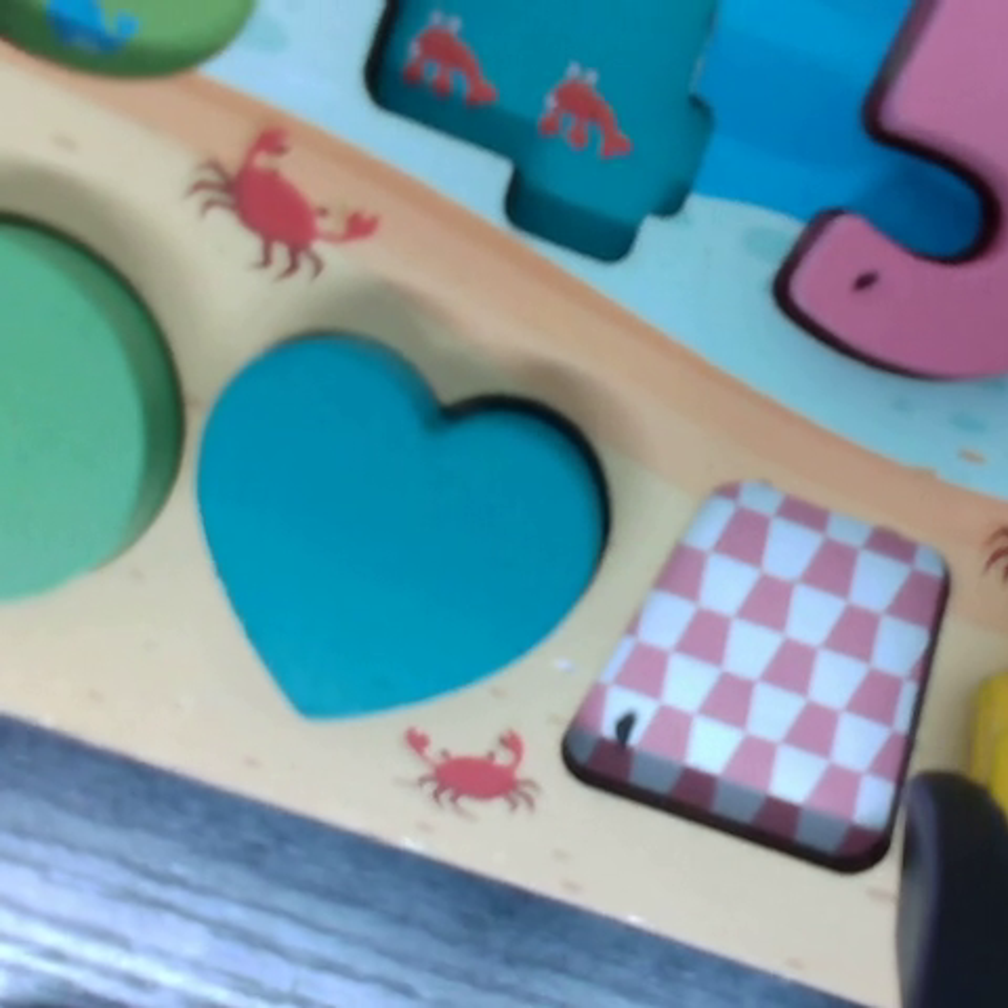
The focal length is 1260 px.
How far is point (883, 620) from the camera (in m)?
0.100
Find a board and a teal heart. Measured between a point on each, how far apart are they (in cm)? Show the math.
Board: at (694, 433), depth ≈ 9.4 cm
Teal heart: at (389, 513), depth ≈ 9.0 cm
Offset across the image ≈ 2.3 cm
Depth offset = 9.4 - 9.0 = 0.4 cm
Distance = √(offset across the image² + depth offset²) = √(2.3² + 0.4²) = 2.3 cm
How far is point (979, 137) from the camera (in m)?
0.085
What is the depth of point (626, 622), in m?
0.097
